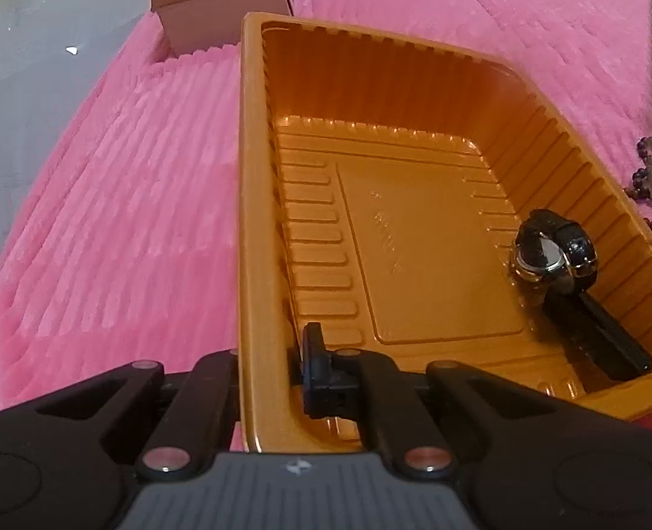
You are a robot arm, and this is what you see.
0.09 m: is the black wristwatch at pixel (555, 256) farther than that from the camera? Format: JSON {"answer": true}
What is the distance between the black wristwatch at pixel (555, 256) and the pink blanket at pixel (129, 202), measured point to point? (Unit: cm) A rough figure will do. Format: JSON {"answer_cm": 29}
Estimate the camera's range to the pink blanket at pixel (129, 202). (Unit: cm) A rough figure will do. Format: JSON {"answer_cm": 31}
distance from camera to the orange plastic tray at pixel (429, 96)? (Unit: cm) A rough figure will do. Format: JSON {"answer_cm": 28}
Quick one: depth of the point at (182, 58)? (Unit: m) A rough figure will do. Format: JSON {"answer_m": 0.44}
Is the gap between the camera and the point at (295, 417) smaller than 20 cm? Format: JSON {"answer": true}
